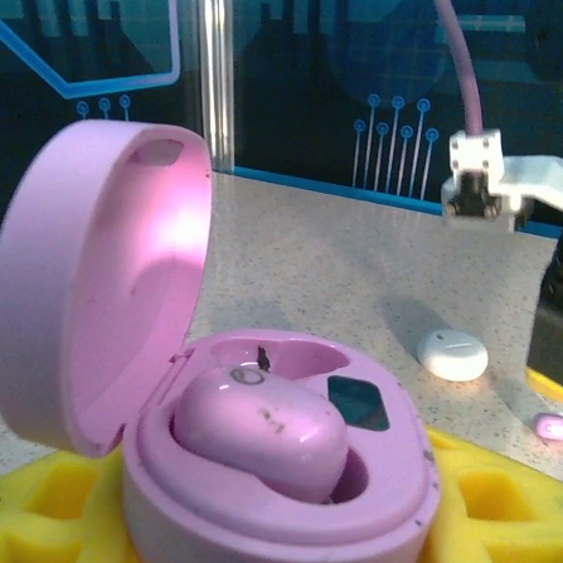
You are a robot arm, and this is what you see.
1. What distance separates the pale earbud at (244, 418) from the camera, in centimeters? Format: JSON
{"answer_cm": 5.4}
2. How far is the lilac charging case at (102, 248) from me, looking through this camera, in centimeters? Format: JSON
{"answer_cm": 6.7}
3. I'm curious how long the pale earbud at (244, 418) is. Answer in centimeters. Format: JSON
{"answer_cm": 2.0}
